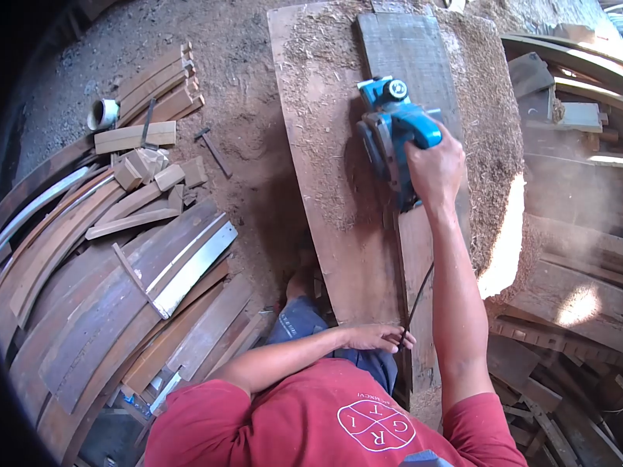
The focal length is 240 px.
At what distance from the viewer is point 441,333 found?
0.301m

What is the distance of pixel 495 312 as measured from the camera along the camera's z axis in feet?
3.145

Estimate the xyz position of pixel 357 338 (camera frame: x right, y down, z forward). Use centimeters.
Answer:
(9.3, 22.3, 46.9)

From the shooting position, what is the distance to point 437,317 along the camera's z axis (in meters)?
0.314

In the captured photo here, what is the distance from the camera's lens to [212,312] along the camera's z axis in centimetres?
105.9

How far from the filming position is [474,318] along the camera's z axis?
27.2 centimetres

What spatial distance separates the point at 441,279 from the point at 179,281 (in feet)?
3.160

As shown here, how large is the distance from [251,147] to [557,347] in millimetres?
1909

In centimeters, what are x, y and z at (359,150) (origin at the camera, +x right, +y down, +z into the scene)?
(9.5, -17.3, 47.2)

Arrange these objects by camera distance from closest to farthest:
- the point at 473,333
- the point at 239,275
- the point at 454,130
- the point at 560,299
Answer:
the point at 473,333, the point at 454,130, the point at 560,299, the point at 239,275

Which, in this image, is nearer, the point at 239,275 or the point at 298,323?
the point at 298,323

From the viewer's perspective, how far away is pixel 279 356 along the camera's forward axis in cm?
40.2

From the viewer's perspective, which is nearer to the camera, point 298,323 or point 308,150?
point 308,150

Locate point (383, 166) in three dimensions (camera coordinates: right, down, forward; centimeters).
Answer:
(12.1, -11.7, 39.0)

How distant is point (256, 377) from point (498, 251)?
2.282 feet

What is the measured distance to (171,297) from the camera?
2.704ft

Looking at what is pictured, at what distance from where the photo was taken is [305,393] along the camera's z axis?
0.278m

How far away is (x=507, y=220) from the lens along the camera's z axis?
50.6 centimetres

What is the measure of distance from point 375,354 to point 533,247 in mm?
823

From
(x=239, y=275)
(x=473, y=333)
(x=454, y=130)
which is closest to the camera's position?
(x=473, y=333)

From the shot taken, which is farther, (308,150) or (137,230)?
(137,230)

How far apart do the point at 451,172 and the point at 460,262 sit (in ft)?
0.418

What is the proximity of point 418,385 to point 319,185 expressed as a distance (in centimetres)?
73.7
